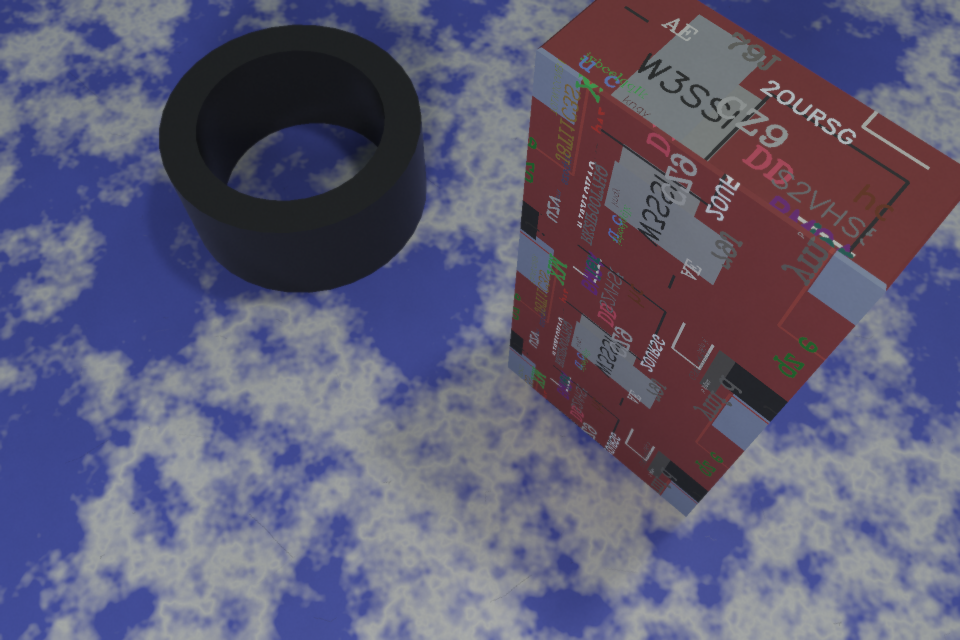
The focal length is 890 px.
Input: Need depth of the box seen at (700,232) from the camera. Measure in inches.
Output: roughly 8.0 inches
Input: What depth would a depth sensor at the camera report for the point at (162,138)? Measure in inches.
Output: roughly 13.9 inches
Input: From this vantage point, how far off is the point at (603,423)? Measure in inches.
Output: roughly 13.0 inches
